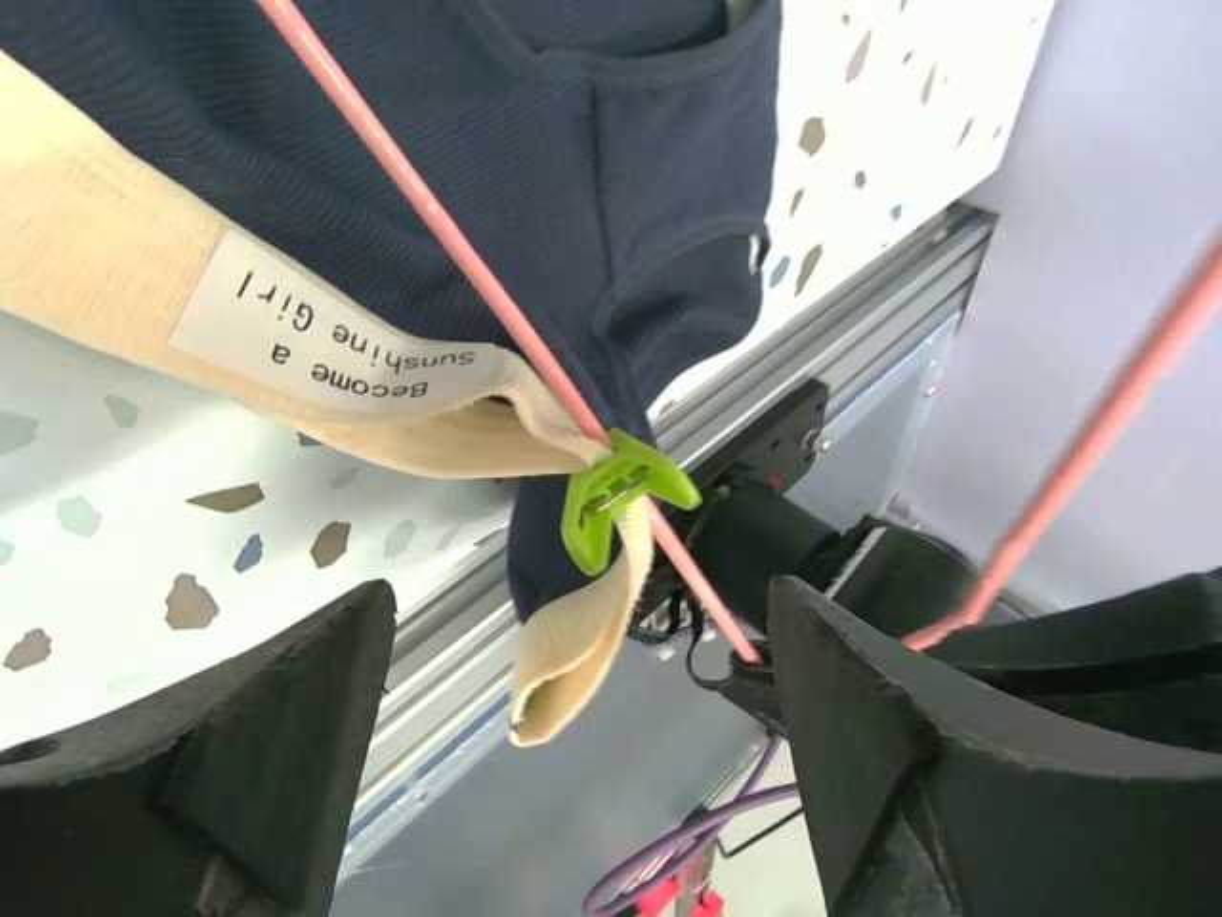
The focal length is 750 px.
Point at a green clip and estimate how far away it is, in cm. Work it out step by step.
Position in the image: (611, 501)
Opposite edges: (561, 533), (669, 457)
Size in pixels = √((669 - 561)² + (533 - 457)²) = 132 px
Actual size ≈ 2.7 cm
Depth = focal length × actual size / size in pixels = 750 × 2.7 / 132 = 15.3 cm
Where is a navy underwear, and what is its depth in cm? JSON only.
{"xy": [573, 153], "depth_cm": 20.6}
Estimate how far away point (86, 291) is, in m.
0.14
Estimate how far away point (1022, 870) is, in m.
0.06
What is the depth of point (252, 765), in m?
0.09
